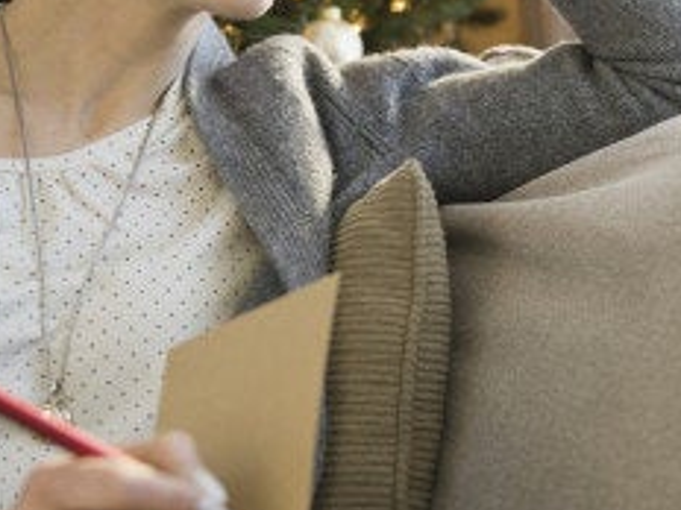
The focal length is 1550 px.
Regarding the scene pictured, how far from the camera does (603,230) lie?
104 centimetres

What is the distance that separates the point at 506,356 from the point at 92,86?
19.7 inches

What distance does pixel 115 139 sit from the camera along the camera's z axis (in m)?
1.33

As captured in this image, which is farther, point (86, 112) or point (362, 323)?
point (86, 112)

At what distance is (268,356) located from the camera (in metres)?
0.88

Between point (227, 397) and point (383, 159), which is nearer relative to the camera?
point (227, 397)

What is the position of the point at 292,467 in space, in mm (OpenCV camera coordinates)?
(-25, 111, 823)

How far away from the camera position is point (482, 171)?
1.29 m

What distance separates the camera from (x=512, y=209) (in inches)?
44.9

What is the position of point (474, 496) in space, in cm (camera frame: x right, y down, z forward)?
(9, 16, 101)

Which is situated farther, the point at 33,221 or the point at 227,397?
the point at 33,221

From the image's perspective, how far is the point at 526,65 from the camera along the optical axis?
135cm

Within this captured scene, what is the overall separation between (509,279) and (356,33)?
135cm

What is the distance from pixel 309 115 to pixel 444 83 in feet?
0.43

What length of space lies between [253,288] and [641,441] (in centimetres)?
41

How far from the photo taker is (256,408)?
87cm

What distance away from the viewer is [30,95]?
134cm

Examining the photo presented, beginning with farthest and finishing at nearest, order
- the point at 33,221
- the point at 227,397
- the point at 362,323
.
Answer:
the point at 33,221, the point at 362,323, the point at 227,397

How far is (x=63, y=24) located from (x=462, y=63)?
0.36 metres

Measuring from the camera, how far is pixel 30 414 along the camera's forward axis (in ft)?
2.70

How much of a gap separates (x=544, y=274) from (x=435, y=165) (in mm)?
244

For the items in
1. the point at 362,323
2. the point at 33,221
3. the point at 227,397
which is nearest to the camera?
the point at 227,397

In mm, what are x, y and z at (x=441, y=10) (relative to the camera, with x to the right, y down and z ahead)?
(172, -418, 2619)
